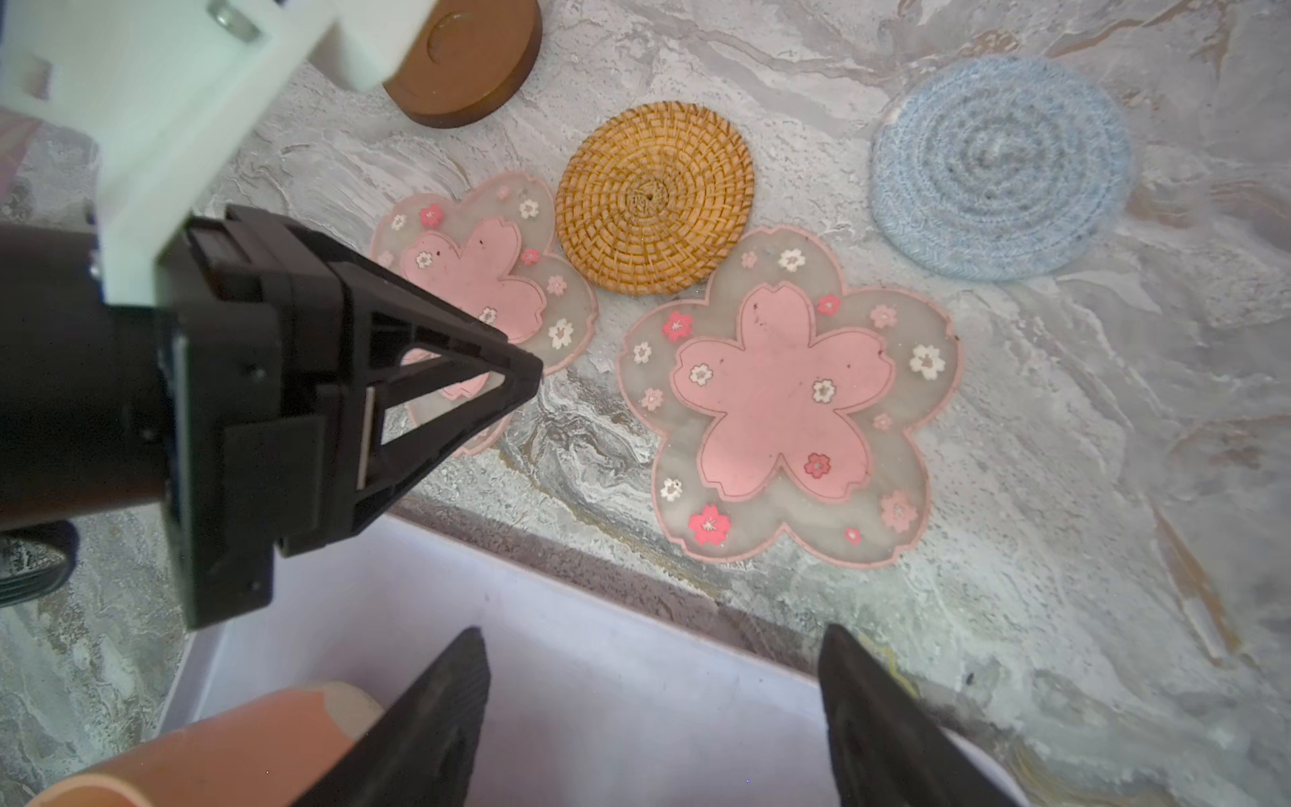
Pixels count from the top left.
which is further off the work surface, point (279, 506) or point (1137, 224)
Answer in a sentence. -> The one that's higher is point (279, 506).
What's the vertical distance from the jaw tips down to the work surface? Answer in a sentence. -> The tool tip's height over the work surface is 11.5 centimeters.
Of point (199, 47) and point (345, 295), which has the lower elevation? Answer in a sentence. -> Of point (199, 47) and point (345, 295), point (345, 295) is lower.
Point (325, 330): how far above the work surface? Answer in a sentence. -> Measured up from the work surface, point (325, 330) is at 14.0 centimeters.
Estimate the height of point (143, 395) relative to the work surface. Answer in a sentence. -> Relative to the work surface, the height of point (143, 395) is 15.2 centimeters.
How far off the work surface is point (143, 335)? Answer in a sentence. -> Relative to the work surface, the height of point (143, 335) is 15.4 centimeters.
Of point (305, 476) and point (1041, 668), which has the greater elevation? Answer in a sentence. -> The one that's higher is point (305, 476).
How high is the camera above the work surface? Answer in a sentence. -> The lens's height over the work surface is 21.6 centimeters.
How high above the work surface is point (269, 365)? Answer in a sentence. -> Point (269, 365) is 15.1 centimeters above the work surface.
